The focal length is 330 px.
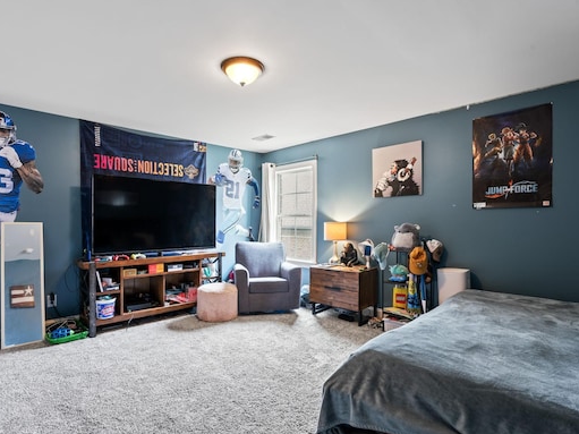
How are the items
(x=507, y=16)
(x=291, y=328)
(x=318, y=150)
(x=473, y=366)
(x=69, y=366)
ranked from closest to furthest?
1. (x=473, y=366)
2. (x=507, y=16)
3. (x=69, y=366)
4. (x=291, y=328)
5. (x=318, y=150)

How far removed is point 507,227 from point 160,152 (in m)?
4.10

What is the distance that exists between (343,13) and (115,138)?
3.26 meters

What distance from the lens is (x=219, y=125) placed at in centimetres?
404

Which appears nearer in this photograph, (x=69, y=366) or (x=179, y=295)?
(x=69, y=366)

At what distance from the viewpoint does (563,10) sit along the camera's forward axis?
1882mm

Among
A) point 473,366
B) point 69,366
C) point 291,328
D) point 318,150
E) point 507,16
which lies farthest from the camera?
point 318,150

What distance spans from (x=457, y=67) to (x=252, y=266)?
3232 mm

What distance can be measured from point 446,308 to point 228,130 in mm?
3201

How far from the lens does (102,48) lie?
7.16 ft

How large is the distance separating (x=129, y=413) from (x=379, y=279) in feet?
9.73

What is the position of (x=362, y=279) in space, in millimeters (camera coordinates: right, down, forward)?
(816, 702, 3829)

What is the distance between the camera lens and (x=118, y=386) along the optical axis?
2368mm

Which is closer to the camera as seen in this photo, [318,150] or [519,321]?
[519,321]

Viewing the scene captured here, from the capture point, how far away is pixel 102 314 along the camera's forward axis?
3.48 metres

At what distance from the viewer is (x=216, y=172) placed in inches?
198

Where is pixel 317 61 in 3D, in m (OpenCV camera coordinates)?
(0.21, -1.15, 2.45)

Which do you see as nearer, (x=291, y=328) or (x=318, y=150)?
(x=291, y=328)

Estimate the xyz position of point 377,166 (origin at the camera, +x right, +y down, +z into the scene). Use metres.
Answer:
(1.09, -0.64, 4.18)

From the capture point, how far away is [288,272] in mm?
4365

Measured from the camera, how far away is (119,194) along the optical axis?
144 inches

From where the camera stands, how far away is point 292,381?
2515 mm

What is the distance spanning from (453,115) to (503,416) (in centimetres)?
305
